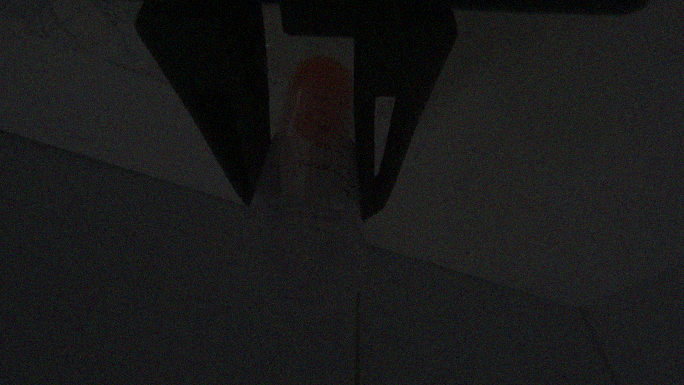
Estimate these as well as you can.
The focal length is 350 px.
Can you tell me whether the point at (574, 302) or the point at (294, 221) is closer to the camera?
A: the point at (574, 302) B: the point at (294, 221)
B
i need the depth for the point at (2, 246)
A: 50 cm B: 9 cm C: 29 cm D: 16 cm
C
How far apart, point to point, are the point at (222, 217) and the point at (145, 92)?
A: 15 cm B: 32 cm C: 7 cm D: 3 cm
A
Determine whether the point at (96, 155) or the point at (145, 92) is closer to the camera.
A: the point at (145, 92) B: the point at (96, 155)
A
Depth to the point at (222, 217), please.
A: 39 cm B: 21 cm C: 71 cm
A
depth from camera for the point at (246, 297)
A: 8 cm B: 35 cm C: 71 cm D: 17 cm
B
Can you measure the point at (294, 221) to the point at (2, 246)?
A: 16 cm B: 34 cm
B
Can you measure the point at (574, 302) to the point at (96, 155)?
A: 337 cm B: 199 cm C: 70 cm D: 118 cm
C
